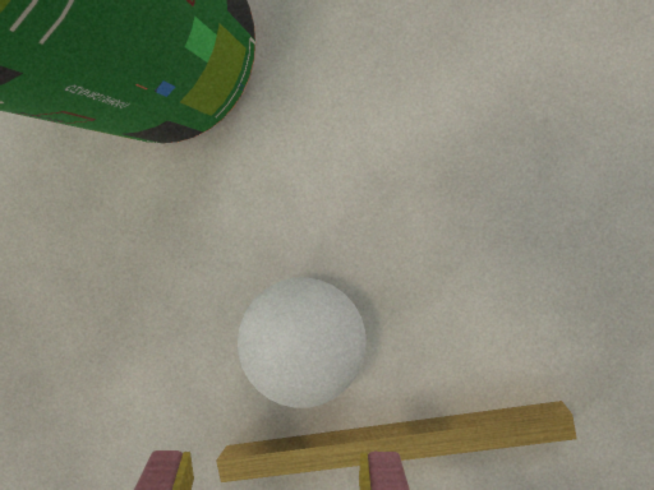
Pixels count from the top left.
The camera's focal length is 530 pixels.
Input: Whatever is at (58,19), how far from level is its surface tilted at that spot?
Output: 90°.
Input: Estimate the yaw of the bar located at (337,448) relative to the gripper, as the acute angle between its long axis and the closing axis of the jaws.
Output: 12°.
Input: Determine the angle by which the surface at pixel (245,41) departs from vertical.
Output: 0°.
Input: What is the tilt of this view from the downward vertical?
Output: 10°.
